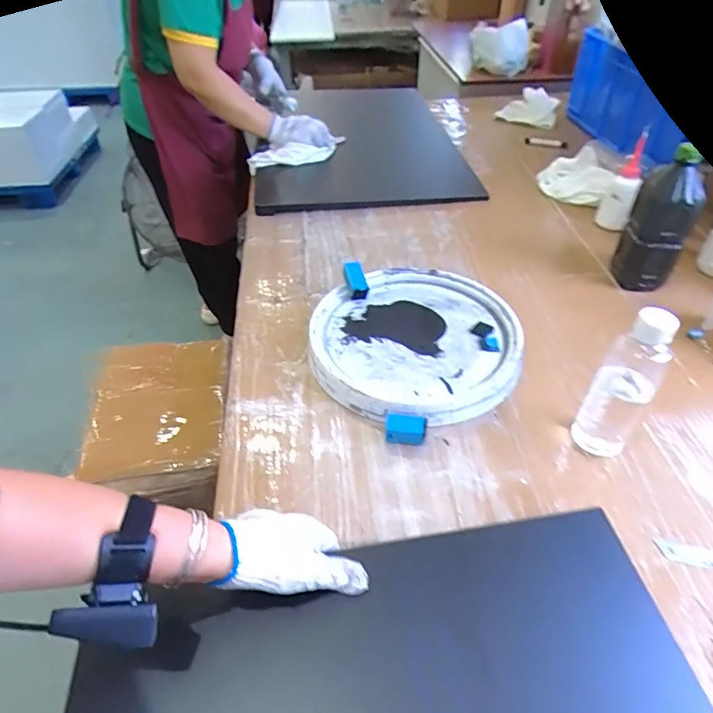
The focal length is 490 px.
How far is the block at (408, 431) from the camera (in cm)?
58.5
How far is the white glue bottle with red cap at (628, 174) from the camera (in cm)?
90.1
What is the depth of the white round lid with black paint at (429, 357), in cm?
69.8
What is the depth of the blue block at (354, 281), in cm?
74.8
